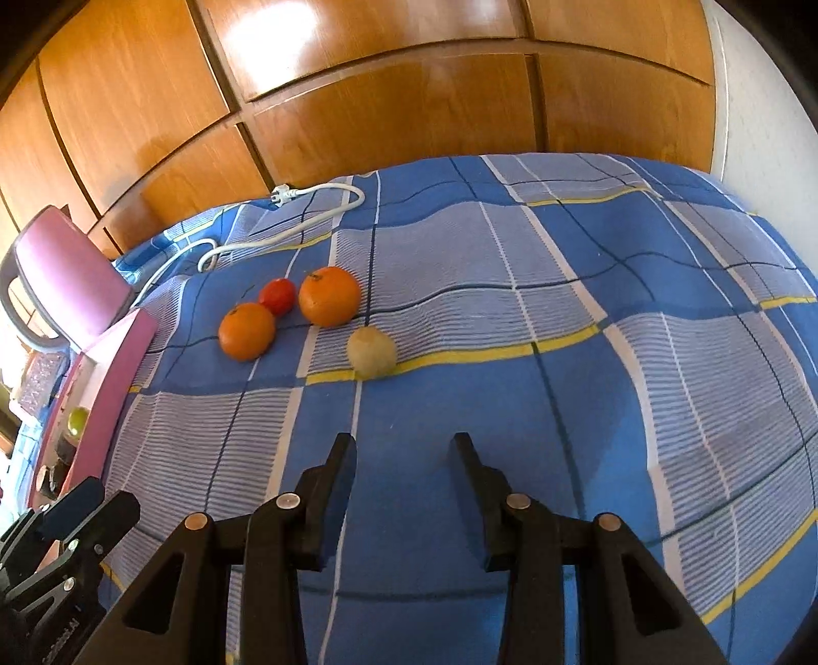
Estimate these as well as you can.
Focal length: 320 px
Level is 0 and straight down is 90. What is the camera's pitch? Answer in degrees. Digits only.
45
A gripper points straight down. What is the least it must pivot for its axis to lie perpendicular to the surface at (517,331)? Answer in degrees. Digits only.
0
